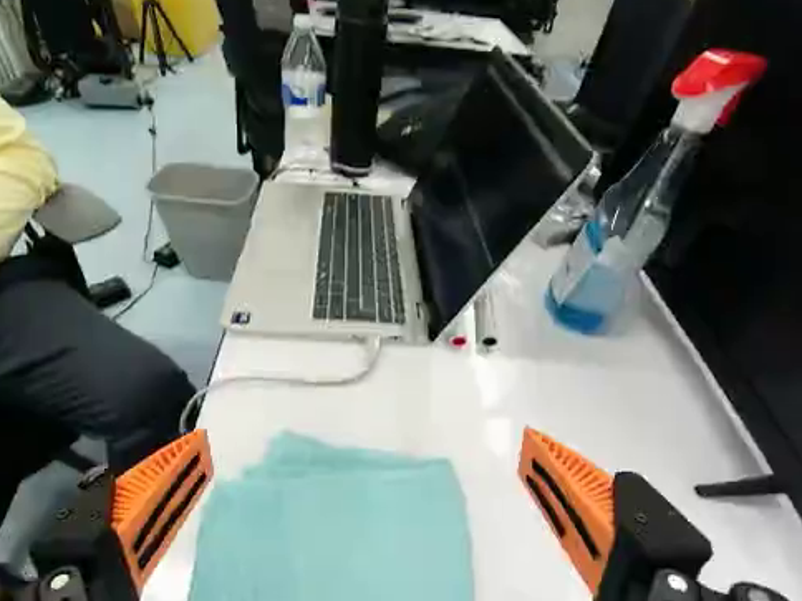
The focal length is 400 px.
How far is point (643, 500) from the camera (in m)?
0.121
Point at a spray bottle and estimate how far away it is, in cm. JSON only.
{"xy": [625, 229], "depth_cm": 38.9}
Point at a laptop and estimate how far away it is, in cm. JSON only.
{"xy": [340, 262], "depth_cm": 50.2}
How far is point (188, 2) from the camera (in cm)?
315.4
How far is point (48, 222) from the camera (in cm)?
61.7
